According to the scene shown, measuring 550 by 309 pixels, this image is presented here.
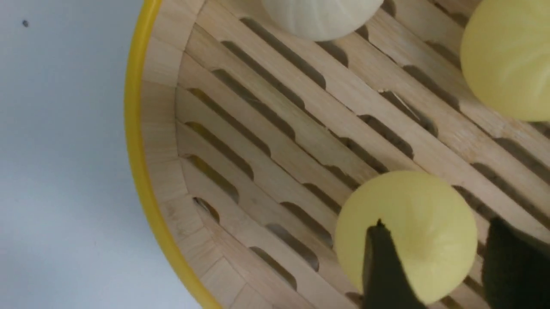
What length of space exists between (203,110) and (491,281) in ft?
0.450

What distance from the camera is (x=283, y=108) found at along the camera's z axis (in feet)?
0.596

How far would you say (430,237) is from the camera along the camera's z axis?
13.2 centimetres

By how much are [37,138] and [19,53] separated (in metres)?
0.049

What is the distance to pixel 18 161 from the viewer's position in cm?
23.2

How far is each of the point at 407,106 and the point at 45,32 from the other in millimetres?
195

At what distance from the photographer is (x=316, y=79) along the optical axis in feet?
0.583

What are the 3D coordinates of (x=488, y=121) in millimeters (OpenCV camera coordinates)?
(86, -17, 164)

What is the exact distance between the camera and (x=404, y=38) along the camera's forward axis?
166 mm

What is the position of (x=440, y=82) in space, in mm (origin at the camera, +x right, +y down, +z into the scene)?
(67, -34, 166)

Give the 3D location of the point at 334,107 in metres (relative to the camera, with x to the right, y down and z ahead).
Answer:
(0.024, -0.025, 0.180)

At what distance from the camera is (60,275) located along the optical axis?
24.0 cm

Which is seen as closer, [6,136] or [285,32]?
[285,32]

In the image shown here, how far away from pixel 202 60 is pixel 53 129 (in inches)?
4.16

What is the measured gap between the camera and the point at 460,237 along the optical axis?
13.4 centimetres

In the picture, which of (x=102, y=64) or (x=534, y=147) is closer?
(x=534, y=147)

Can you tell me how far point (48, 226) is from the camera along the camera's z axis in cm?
23.6

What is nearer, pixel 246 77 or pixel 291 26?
pixel 291 26

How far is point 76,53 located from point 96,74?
0.015 meters

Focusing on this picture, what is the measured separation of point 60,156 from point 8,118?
0.128 ft

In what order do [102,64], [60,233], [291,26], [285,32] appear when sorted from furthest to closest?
1. [60,233]
2. [102,64]
3. [285,32]
4. [291,26]

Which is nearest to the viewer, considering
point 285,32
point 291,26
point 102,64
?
point 291,26

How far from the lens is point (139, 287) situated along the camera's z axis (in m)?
0.233
